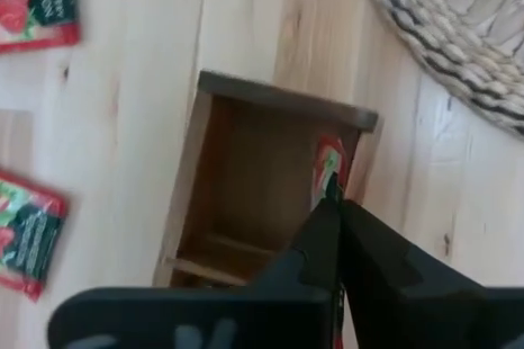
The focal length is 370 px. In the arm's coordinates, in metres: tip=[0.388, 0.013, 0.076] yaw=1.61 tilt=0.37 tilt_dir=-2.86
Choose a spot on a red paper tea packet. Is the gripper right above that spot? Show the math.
Red paper tea packet: at (2, 214)
Spot straight below the gripper: (335, 184)
Error right in the image ≈ -0.189 m
Error up in the image ≈ -0.019 m
Image right, in the arm's axes = (cos(yaw), sin(yaw)) = (cos(1.61), sin(1.61)) = (-0.039, 0.999)
Image up, in the arm's axes = (-sin(yaw), cos(yaw)) = (-0.999, -0.039)
Move = error right * image right + error up * image up = -0.189 * (-0.039, 0.999) + (-0.019) * (-0.999, -0.039) = (0.026, -0.188) m
New position = tip + move = (0.388, 0.013) + (0.026, -0.188) = (0.414, -0.175) m
Distance to move = sqrt(0.026^2 + (-0.188)^2) = 0.190 m
Lined up (within 0.02 m)? 0.190 >= 0.02, so no
